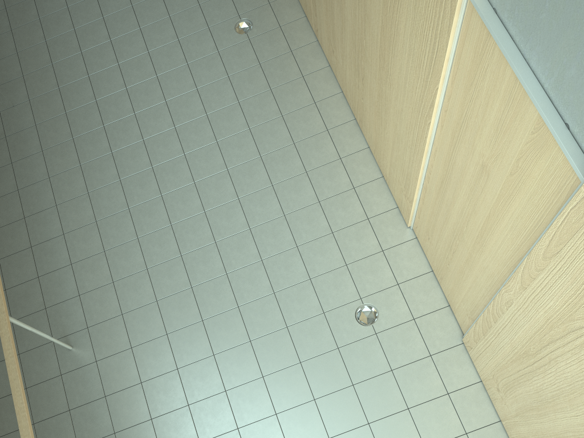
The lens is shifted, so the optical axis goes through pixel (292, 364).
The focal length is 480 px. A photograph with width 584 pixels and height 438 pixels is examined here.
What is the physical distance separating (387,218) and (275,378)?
166 centimetres

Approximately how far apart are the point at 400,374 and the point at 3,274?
3.65 m

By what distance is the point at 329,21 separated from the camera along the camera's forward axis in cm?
403

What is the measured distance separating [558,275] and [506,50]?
3.16ft

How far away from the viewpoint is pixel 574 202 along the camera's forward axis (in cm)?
188

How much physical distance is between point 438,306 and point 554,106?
6.70ft

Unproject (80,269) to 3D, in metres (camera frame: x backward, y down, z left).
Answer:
(-4.33, -0.85, 1.89)

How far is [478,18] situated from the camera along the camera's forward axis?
209 cm

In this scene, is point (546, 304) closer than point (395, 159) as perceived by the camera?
Yes

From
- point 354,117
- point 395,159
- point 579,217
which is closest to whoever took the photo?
point 579,217

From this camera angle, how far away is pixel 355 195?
4.18 m

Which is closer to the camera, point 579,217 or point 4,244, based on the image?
point 579,217

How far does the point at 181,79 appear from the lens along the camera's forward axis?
470 centimetres

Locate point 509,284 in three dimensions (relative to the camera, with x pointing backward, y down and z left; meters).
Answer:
(-2.66, -0.43, -1.19)

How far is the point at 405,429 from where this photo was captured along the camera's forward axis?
3668 mm

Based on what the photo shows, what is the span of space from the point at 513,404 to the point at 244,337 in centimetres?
207

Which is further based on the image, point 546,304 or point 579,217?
point 546,304

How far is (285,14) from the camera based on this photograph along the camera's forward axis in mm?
4733

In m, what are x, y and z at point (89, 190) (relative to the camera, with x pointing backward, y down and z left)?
(-4.52, -1.62, 1.89)

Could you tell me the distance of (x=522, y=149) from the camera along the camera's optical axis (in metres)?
2.13

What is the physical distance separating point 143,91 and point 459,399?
4.13 m

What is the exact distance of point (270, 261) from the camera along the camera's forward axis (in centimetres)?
413

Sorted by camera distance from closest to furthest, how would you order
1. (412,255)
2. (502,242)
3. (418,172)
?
(502,242) → (418,172) → (412,255)
